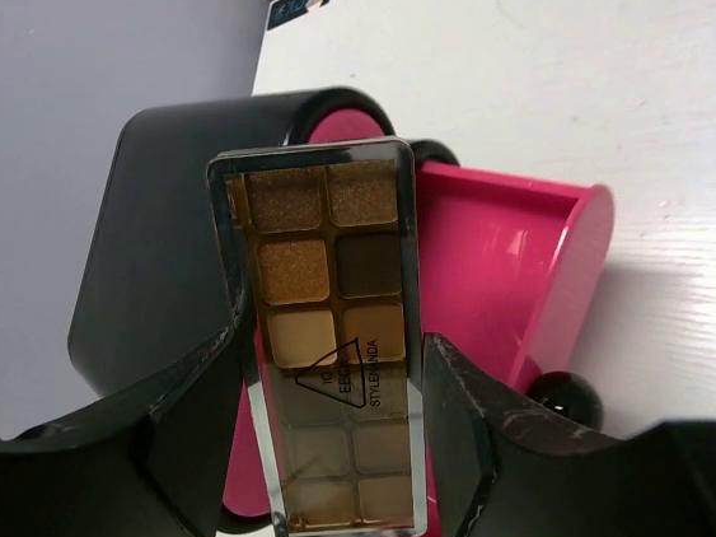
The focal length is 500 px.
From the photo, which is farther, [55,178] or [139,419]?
[55,178]

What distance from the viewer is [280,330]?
13.8cm

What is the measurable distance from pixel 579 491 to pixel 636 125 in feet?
0.95

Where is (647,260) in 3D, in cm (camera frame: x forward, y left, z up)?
(26.6, -15.4, 0.4)

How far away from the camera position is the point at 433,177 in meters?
0.25

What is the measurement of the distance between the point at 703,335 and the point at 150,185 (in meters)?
0.30

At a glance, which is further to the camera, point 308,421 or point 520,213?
point 520,213

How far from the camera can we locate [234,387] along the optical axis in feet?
0.44

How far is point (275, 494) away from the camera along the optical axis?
15.1 cm

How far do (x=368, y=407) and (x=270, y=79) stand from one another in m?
0.50

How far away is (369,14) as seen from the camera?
18.41 inches

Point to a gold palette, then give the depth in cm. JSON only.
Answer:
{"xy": [335, 345], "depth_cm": 13.9}

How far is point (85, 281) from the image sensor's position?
318 mm

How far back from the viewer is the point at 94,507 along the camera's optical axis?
6.2 centimetres

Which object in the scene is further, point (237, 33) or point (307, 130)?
point (237, 33)

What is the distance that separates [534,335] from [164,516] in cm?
14.2

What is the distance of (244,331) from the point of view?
0.451 feet

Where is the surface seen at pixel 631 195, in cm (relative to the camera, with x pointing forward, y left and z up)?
(27.8, -15.1, 4.0)
